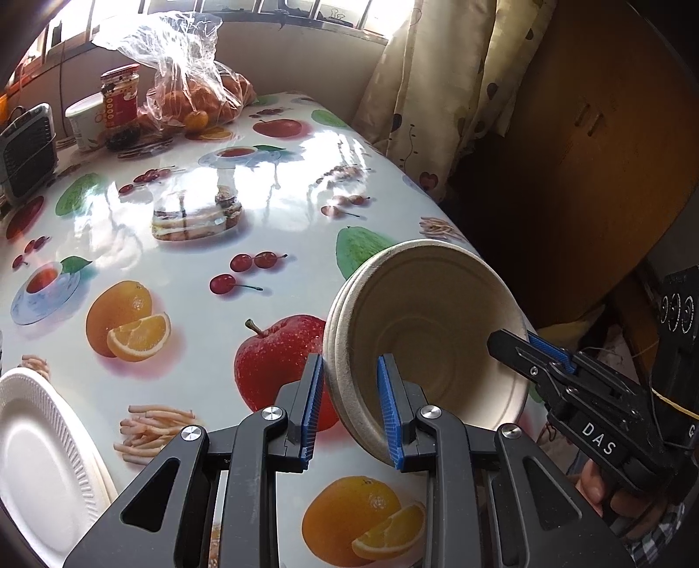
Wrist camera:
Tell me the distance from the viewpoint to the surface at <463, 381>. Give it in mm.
Somewhere near 165 mm.

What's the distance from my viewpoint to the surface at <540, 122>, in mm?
The camera is 579 mm from the surface at <540, 122>.

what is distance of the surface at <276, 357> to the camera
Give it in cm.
17.1 cm from the camera.

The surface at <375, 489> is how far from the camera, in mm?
Approximately 135 mm.

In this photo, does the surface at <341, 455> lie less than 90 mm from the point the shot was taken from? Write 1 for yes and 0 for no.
0

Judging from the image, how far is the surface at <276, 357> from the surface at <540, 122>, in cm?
It's about 100.4 cm.

